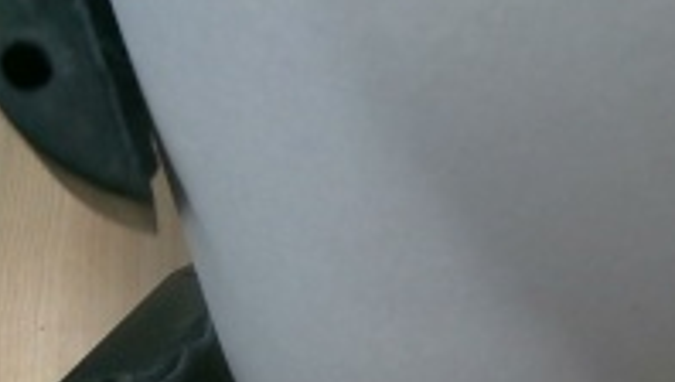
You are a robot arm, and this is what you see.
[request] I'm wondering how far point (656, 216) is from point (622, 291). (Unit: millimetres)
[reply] 6
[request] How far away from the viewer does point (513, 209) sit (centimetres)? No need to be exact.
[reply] 4
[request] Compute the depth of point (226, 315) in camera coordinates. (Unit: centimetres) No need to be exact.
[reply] 7
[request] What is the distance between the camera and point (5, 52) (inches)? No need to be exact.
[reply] 3
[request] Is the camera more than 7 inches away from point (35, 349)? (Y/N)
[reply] Y
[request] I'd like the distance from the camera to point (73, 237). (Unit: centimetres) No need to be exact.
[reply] 26
